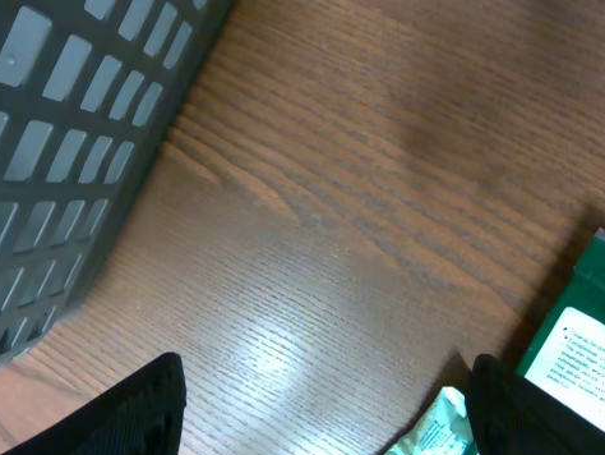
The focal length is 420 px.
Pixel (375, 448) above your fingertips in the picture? no
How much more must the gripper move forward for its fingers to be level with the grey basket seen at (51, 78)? 9.4 cm
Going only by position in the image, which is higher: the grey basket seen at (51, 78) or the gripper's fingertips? the grey basket seen at (51, 78)
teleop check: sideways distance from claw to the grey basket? left: 10.2 cm
